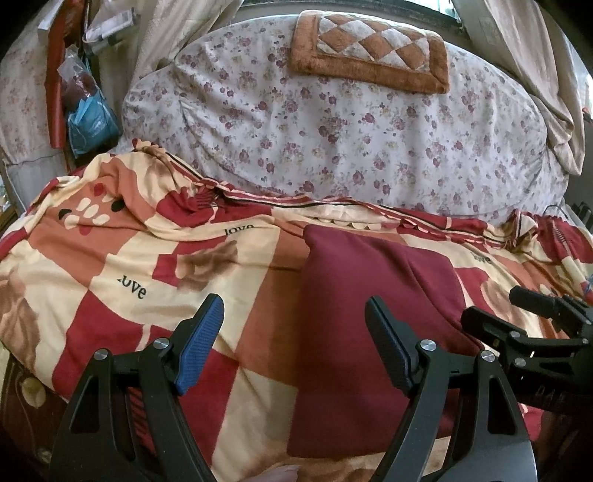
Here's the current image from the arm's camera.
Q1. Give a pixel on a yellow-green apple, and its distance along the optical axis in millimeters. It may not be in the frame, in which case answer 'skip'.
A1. skip

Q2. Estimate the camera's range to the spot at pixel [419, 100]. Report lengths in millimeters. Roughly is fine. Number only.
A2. 409

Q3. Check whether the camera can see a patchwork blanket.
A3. yes

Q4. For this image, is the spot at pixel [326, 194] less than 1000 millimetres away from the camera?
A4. yes

